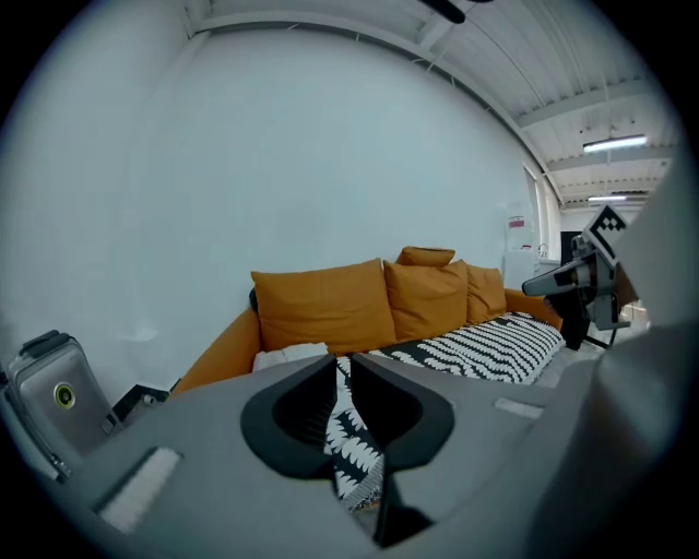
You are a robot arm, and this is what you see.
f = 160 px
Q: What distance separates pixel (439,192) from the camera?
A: 92.8 cm.
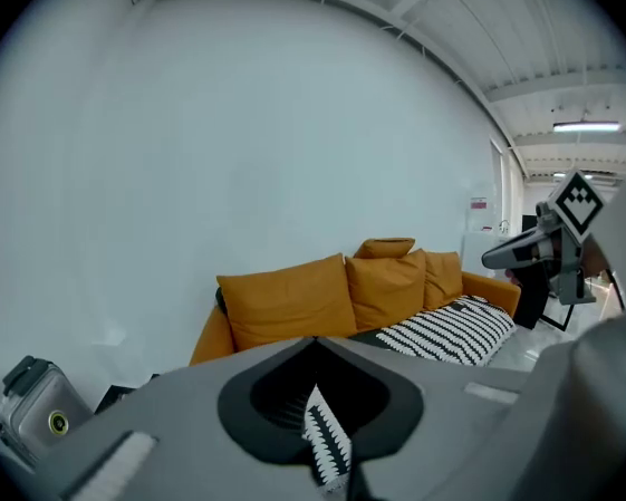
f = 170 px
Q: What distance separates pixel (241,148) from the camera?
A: 64.1 cm.
